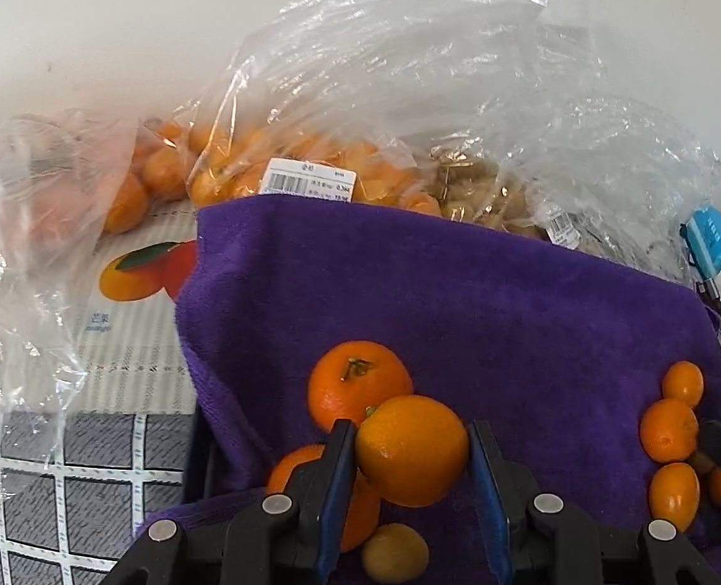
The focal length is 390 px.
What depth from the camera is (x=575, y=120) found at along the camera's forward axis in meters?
0.250

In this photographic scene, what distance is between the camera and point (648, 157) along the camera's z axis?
0.809 feet

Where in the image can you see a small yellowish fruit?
[396, 553]

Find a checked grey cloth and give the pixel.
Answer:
(8, 494)

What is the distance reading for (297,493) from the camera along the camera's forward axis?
80mm

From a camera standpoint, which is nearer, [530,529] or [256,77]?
[530,529]

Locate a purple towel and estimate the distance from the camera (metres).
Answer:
[449,298], 0.215 metres

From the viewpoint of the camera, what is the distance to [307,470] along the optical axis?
0.296 ft

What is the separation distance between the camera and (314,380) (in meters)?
0.144

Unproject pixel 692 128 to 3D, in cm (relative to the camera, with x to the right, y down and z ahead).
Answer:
(37.5, -21.0, 29.8)

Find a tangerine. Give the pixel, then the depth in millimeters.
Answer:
[355,383], 138 millimeters

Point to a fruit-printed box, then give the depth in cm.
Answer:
[128, 298], 19.0 cm

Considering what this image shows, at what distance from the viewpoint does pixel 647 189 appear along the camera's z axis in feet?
0.911

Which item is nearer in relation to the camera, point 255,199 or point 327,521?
point 327,521

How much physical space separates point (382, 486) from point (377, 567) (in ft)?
0.134

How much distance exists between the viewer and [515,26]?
22.6cm

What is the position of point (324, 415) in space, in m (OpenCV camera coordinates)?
(-0.014, 0.045, 0.139)

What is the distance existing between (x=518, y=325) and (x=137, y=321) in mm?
214

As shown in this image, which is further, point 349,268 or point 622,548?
point 349,268

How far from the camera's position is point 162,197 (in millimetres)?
237

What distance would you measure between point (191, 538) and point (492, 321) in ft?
0.616

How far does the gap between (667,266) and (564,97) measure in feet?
0.645
